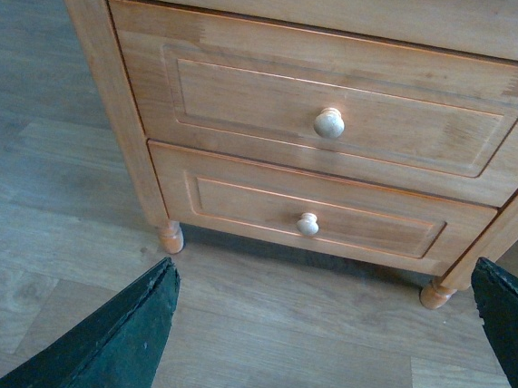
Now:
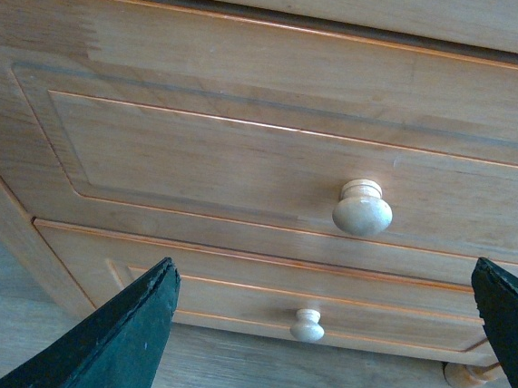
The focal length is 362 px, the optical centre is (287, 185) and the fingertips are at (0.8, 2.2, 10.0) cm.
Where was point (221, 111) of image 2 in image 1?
[258, 68]
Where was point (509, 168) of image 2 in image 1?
[403, 99]
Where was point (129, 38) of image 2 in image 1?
[219, 32]
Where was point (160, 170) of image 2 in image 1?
[225, 104]
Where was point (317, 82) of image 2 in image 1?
[303, 53]
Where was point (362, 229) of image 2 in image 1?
[327, 131]
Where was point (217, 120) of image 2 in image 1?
[256, 73]
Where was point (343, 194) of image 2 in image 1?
[320, 116]
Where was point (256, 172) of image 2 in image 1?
[275, 104]
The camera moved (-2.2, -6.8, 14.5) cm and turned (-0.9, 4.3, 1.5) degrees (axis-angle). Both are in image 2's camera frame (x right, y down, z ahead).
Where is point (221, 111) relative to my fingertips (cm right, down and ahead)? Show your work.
Same point in image 1: (258, 68)
Lens distortion: small
Corrected for the turn = (258, 68) rotated by (0.9, -4.3, -1.5) degrees = (227, 62)
Shift in y = 62 - 111 = -49 px
Pixels from centre = 62 - 185 = -123 px
Depth = (focal length * move down - pixels from centre * move ahead) / shift = (362 * (-6.8) - (-123) * 14.5) / (-49) = (-2461.6 - (-1783.5)) / (-49) = -678.1 / (-49) = 13.8 cm
Right of the camera = (x - centre x) * depth / focal length = (221 - 287) * 13.8 / 362 = -2.5 cm
Down from the camera = (y - centre y) * depth / focal length = (111 - 185) * 13.8 / 362 = -2.8 cm
From the fingertips = (right, down, depth) - fingertips = (-2.5, -2.8, 13.8) - (0.8, 2.2, 10.0) = (-3.3, -5.0, 3.8) cm
Is that point where the fingertips would close? no
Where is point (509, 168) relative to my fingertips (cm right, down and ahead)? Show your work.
Same point in image 1: (403, 99)
Lens distortion: small
Corrected for the turn = (403, 99) rotated by (0.9, -4.3, -1.5) degrees = (372, 92)
Shift in x = 372 - 509 = -137 px
Pixels from centre = 372 - 287 = 85 px
Depth = (focal length * move right - pixels from centre * move ahead) / shift = (362 * (-2.2) - 85 * 14.5) / (-137) = (-796.4 - 1232.5) / (-137) = -2028.9 / (-137) = 14.8 cm
Right of the camera = (x - centre x) * depth / focal length = (509 - 287) * 14.8 / 362 = 9.1 cm
Down from the camera = (y - centre y) * depth / focal length = (168 - 185) * 14.8 / 362 = -0.7 cm
From the fingertips = (right, down, depth) - fingertips = (9.1, -0.7, 14.8) - (0.8, 2.2, 10.0) = (8.3, -2.9, 4.8) cm
Is that point where the fingertips would close? no
